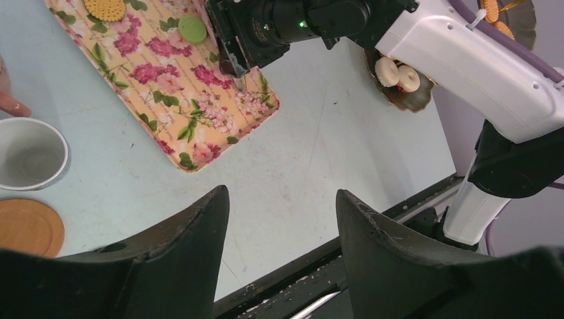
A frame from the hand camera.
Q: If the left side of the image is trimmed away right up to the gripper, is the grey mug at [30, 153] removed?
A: yes
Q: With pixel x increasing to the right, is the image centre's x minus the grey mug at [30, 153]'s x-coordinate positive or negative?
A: positive
